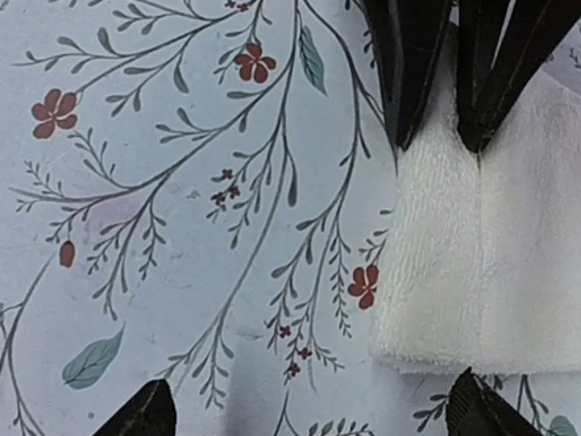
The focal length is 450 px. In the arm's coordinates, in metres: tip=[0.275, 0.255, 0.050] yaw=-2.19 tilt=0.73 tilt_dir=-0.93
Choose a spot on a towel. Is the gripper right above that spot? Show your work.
Towel: at (555, 253)
Spot straight below the gripper: (276, 368)
Gap right in the image ≈ 0.109 m
Gap up in the image ≈ 0.032 m
Image right, in the arm's axes = (cos(yaw), sin(yaw)) = (cos(-2.19), sin(-2.19)) = (-0.580, -0.814)
Image up, in the arm's axes = (-sin(yaw), cos(yaw)) = (0.814, -0.580)
Move = gap right × image right + gap up × image up = 0.109 × (-0.580, -0.814) + 0.032 × (0.814, -0.580) = (-0.037, -0.107) m
Target = tip + move = (0.275, 0.255) + (-0.037, -0.107) = (0.238, 0.148) m
Length of the move = √((-0.037)² + (-0.107)²) = 0.113 m
Lined up (within 0.02 m)? 0.113 ≥ 0.02, so no
